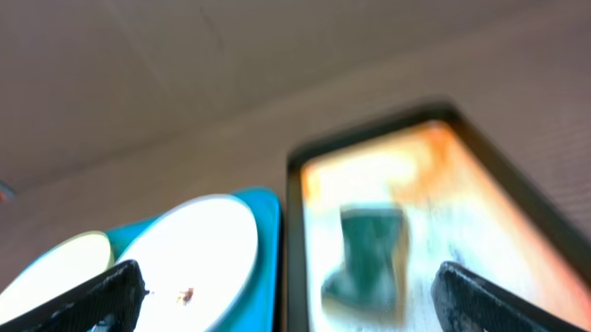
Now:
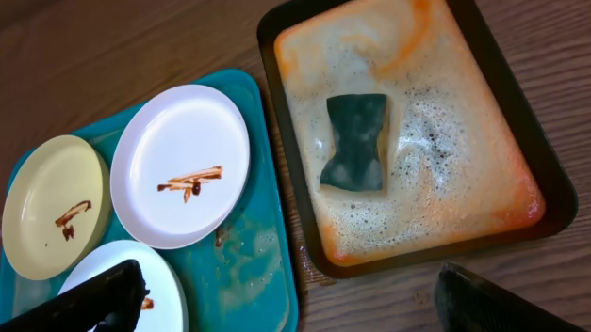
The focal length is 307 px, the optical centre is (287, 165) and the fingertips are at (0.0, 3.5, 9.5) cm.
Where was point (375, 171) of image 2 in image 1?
[387, 287]
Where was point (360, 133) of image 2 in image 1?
[372, 243]
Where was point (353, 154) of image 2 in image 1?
[363, 266]
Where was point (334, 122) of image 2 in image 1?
[345, 233]
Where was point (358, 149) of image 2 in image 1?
[369, 260]
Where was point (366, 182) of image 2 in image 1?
[375, 296]
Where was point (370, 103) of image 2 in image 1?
[386, 219]
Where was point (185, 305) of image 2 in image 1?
out of view
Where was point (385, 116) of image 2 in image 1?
[401, 232]
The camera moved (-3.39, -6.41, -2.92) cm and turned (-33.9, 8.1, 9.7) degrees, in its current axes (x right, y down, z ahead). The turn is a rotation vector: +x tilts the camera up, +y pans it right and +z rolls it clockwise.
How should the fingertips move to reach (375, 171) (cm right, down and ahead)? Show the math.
In image 1: (387, 287)
Lens distortion: small
Without the rotation = (387, 287) rotated by (33.9, -8.1, -9.7) degrees = (340, 84)
Disparity in y = 84 − 171 = -87 px
Pixels from centre = 84 − 165 = -81 px
Depth = (focal length × move down − pixels from centre × move ahead) ÷ disparity = (307 × (-6.41) − (-81) × (-2.92)) ÷ (-87) = (-1967.87 − 236.52) ÷ (-87) = -2204.39 ÷ (-87) = 25.3 cm
Right of the camera = (x − centre x) × depth ÷ focal length = (375 − 287) × 25.3 ÷ 307 = 7.3 cm
Down from the camera = (y − centre y) × depth ÷ focal length = (171 − 165) × 25.3 ÷ 307 = 0.5 cm
Offset = (right, down, depth) − fingertips = (7.3, 0.5, 25.3) − (0.0, 3.5, 9.5) = (7.3, -3.0, 15.8) cm
Between the fingers? no
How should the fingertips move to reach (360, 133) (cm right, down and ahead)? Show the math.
In image 1: (372, 243)
Lens distortion: small
Without the rotation = (372, 243) rotated by (33.9, -8.1, -9.7) degrees = (324, 44)
Disparity in y = 44 − 133 = -89 px
Pixels from centre = 44 − 165 = -121 px
Depth = (focal length × move down − pixels from centre × move ahead) ÷ disparity = (307 × (-6.41) − (-121) × (-2.92)) ÷ (-89) = (-1967.87 − 353.32) ÷ (-89) = -2321.19 ÷ (-89) = 26.1 cm
Right of the camera = (x − centre x) × depth ÷ focal length = (360 − 287) × 26.1 ÷ 307 = 6.2 cm
Down from the camera = (y − centre y) × depth ÷ focal length = (133 − 165) × 26.1 ÷ 307 = -2.7 cm
Offset = (right, down, depth) − fingertips = (6.2, -2.7, 26.1) − (0.0, 3.5, 9.5) = (6.2, -6.2, 16.6) cm
Between the fingers? no
